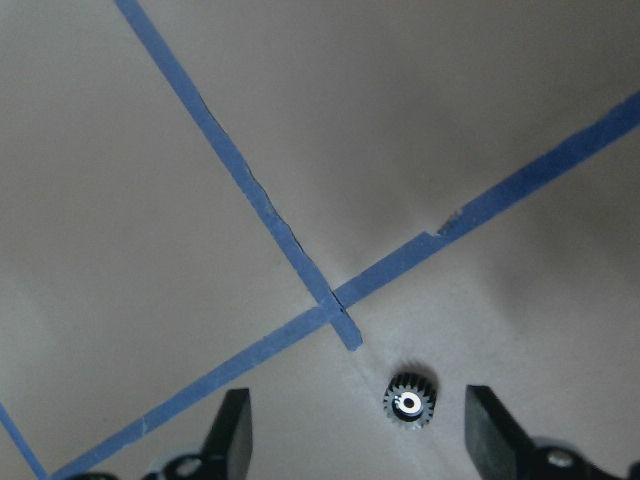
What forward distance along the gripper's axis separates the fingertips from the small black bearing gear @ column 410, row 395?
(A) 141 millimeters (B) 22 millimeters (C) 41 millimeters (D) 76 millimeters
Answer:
(C)
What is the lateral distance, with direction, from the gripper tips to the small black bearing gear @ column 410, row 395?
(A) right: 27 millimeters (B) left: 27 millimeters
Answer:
(A)
